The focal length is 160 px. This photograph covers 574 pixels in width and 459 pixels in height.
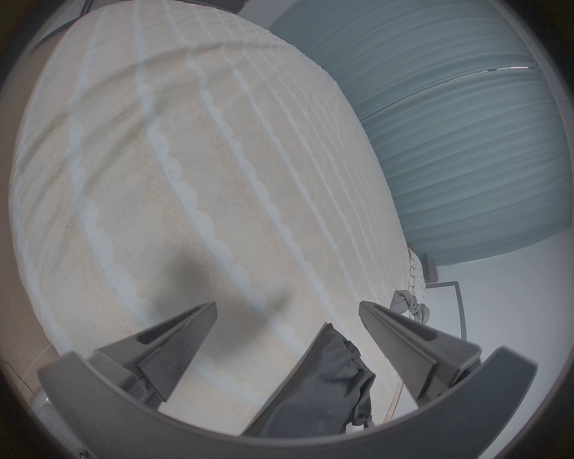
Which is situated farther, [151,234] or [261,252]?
[261,252]

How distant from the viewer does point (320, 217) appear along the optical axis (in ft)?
0.811

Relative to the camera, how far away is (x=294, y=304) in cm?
17.5

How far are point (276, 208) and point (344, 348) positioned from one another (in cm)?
23.8

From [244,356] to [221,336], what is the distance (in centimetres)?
3.3

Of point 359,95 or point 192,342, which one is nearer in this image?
point 192,342

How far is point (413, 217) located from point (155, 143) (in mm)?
1810

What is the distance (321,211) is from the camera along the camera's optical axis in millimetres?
253

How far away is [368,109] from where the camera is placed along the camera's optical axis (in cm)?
104.7

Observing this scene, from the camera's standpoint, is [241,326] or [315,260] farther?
[315,260]

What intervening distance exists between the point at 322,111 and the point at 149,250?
52.1 centimetres

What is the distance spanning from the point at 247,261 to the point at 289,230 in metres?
0.070

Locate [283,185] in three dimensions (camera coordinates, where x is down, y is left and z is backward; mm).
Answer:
(-60, 4, -203)

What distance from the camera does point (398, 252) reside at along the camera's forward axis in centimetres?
75.1

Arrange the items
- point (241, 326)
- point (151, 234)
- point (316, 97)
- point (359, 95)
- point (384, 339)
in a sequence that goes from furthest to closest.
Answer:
point (359, 95) → point (316, 97) → point (241, 326) → point (151, 234) → point (384, 339)

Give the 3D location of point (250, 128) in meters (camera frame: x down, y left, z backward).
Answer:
(-0.136, 0.048, -0.182)

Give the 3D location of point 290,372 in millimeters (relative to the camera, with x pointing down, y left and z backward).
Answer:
(171, -4, -146)

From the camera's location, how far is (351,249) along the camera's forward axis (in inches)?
11.97

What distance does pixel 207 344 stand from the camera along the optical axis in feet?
0.332

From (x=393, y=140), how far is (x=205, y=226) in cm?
159.1

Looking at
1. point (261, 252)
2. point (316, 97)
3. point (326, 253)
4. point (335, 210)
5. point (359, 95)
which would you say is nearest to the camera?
point (261, 252)

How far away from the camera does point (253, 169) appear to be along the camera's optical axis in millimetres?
173

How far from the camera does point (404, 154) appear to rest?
107.3cm
